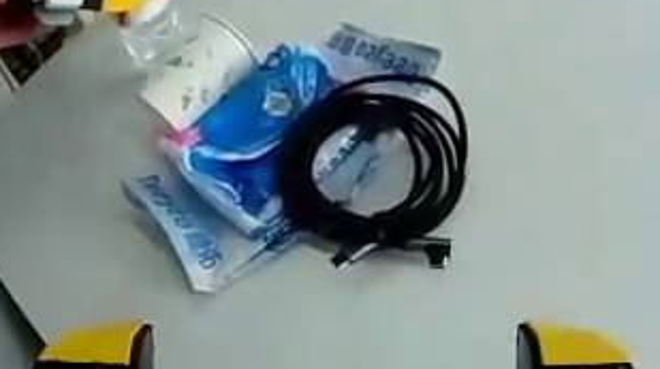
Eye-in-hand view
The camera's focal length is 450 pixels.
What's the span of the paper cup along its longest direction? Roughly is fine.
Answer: Approximately 8 centimetres
